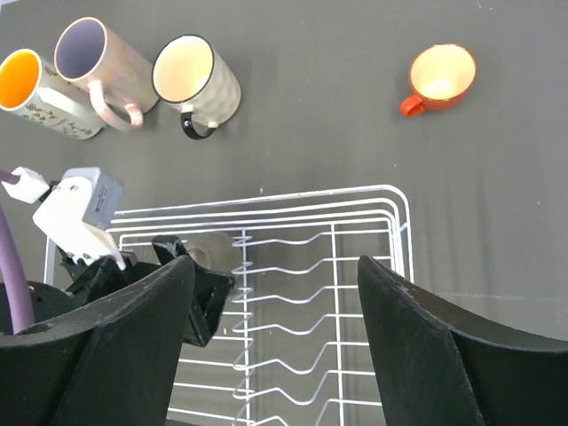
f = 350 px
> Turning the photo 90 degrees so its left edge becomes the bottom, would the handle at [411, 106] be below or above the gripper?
above
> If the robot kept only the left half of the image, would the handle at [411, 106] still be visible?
no
